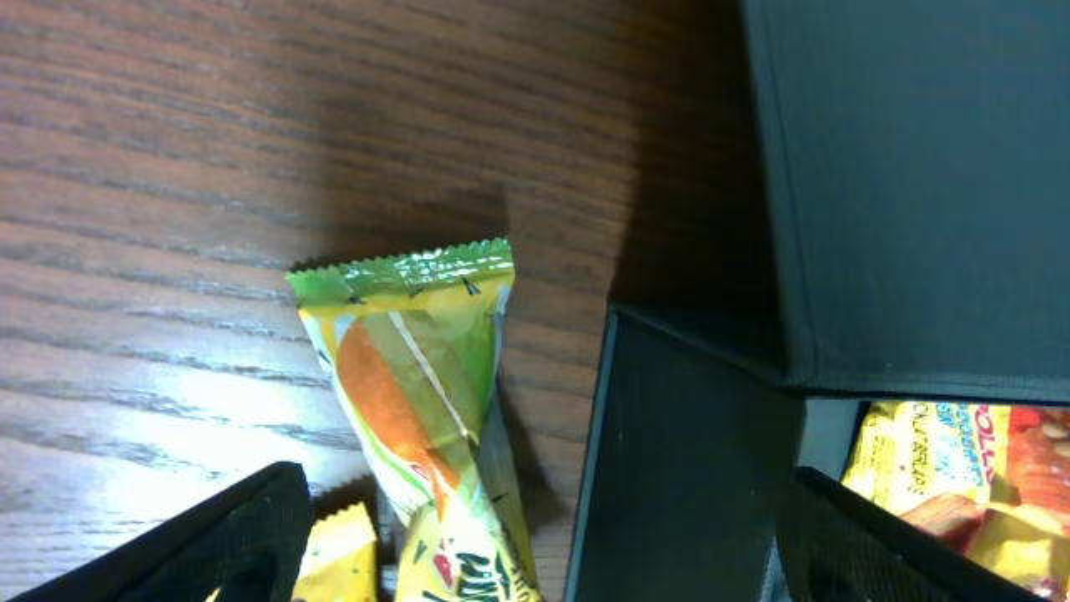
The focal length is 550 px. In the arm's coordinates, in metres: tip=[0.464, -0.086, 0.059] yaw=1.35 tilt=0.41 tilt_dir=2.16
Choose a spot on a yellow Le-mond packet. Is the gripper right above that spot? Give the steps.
Yellow Le-mond packet: at (336, 577)
Going straight down, the gripper lands at: (489, 415)
Error right in the picture ≈ -0.039 m
Error up in the picture ≈ -0.050 m
Picture right, in the arm's axes = (cos(yaw), sin(yaw)) = (cos(1.35), sin(1.35)) = (0.219, 0.976)
Picture up, in the arm's axes = (-sin(yaw), cos(yaw)) = (-0.976, 0.219)
Move = error right × picture right + error up × picture up = -0.039 × (0.219, 0.976) + (-0.050) × (-0.976, 0.219) = (0.040, -0.049) m
Goal = tip + move = (0.464, -0.086) + (0.040, -0.049) = (0.504, -0.135) m
Length of the move = √(0.040² + (-0.049)²) = 0.063 m
Lined up (within 0.02 m)? 0.063 ≥ 0.02, so no
